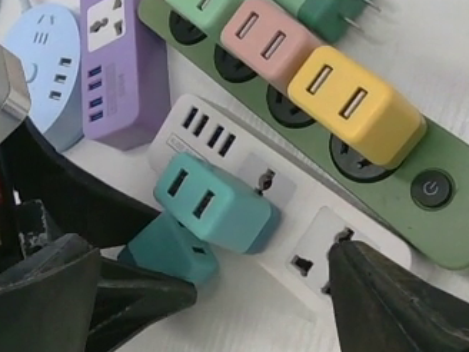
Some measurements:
The gripper lines up with the yellow plug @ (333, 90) by moving to the right.
To reach the green power strip @ (458, 233), the yellow plug would have to move horizontally in the image, toward the right.
Given the white power strip @ (318, 219) and the teal adapter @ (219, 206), the object more distant from the gripper's fingertips is the white power strip.
